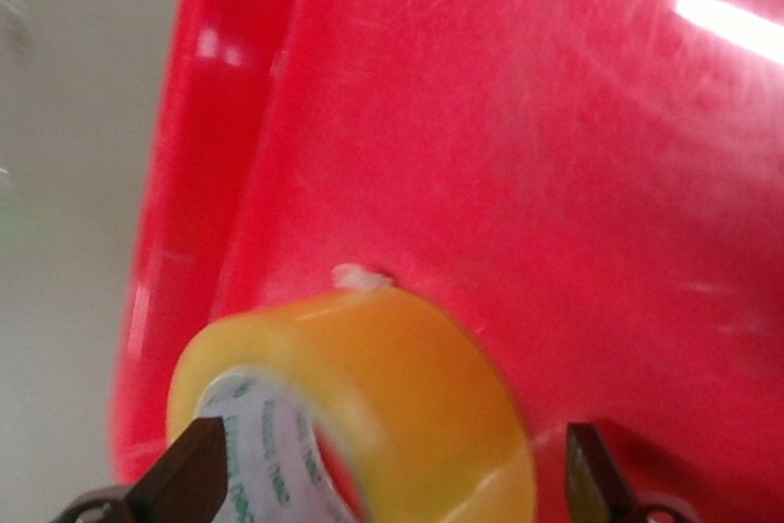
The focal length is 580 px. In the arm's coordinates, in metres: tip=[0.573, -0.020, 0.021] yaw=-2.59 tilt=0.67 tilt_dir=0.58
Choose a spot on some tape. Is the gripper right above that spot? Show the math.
Tape: at (374, 372)
Where the gripper would land: (448, 407)
Error right in the picture ≈ 0.004 m
Error up in the picture ≈ 0.024 m
Picture right, in the arm's axes = (cos(yaw), sin(yaw)) = (cos(-2.59), sin(-2.59)) = (-0.852, -0.524)
Picture up, in the arm's axes = (-sin(yaw), cos(yaw)) = (0.524, -0.852)
Move = error right · picture right + error up · picture up = 0.004 · (-0.852, -0.524) + 0.024 · (0.524, -0.852) = (0.009, -0.023) m
Goal = tip + move = (0.573, -0.020) + (0.009, -0.023) = (0.582, -0.043) m
Distance to move = √(0.009² + (-0.023)²) = 0.025 m
Lined up (within 0.02 m)? 0.025 ≥ 0.02, so no
